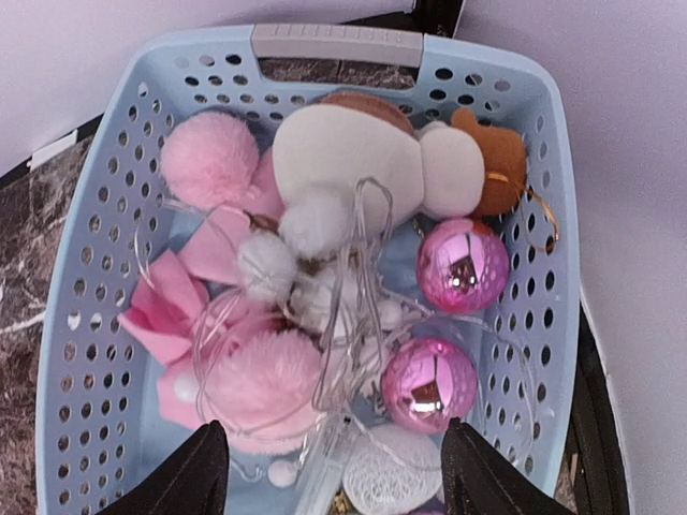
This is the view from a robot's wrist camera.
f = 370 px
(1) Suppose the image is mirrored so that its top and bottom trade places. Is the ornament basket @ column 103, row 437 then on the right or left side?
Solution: Left
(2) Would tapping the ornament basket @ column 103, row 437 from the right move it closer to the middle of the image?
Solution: No
